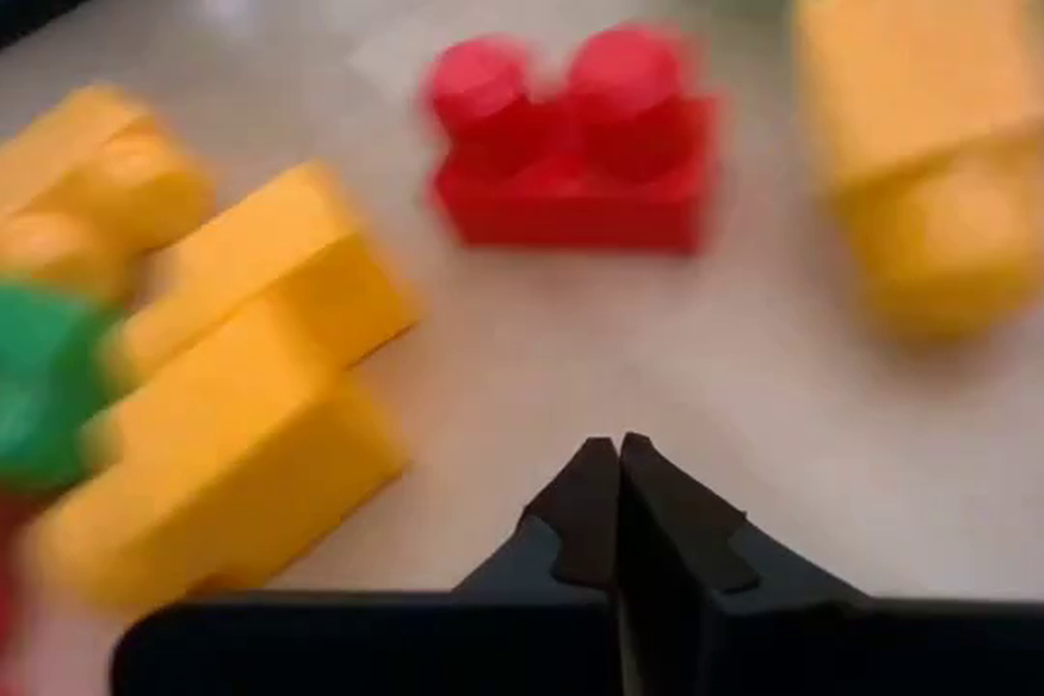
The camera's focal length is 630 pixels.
A tray lid slides in from the camera's right side. Which is hidden last: the green block near (22, 335) or the red block near (577, 167)? Answer: the green block
After a horizontal mirror of the image, is the small yellow block near (95, 167) found to the right or left of the red block near (577, 167)? Answer: right
Should the operator aim the camera further right or left to push the small yellow block near (95, 167) out of the frame sooner? Answer: right
